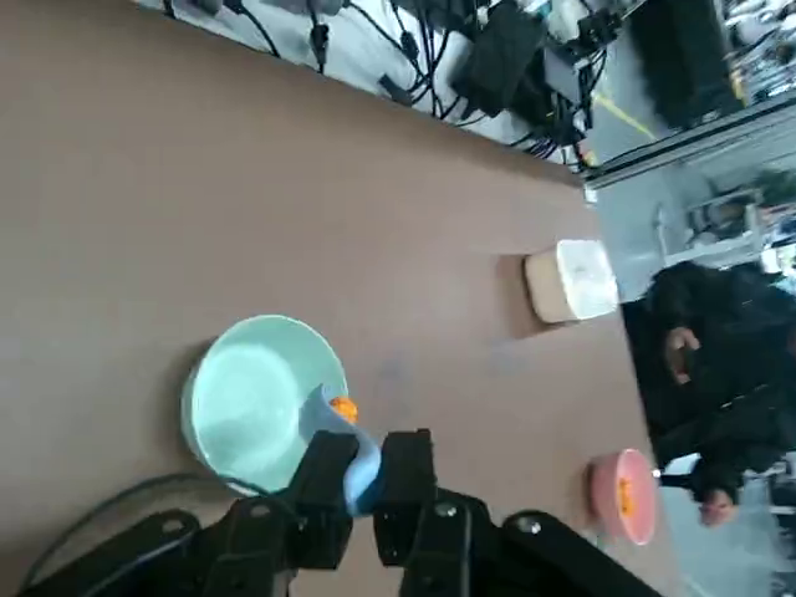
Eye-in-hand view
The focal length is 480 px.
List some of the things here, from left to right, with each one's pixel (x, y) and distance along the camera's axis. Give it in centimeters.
- mint green bowl: [241, 406]; 34.9 cm
- black power adapter: [499, 61]; 71.2 cm
- white plastic container: [572, 280]; 68.4 cm
- pink cup: [623, 485]; 75.9 cm
- small orange object: [627, 508]; 74.2 cm

